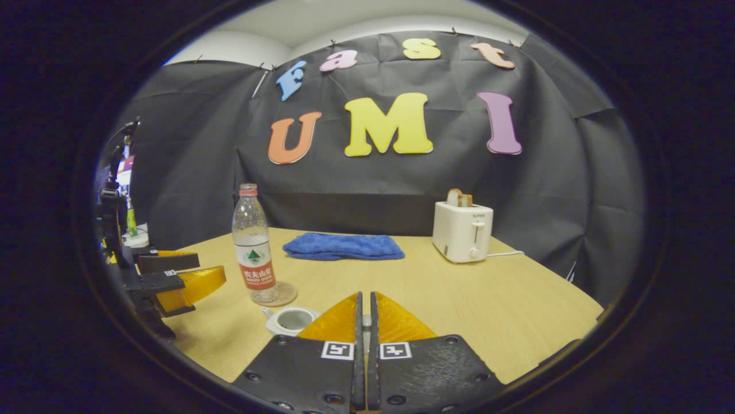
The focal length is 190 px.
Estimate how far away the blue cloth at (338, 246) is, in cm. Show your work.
Real size ≈ 36.3 cm
Edges: (283, 245), (400, 249)
Size in pixels = √((400 - 283)² + (249 - 245)²) = 117 px
Depth = focal length · real size / size in pixels = 190 · 36.3 / 117 = 58.9 cm
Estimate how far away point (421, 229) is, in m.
0.766
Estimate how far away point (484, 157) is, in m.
0.594
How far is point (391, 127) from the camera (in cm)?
70.0
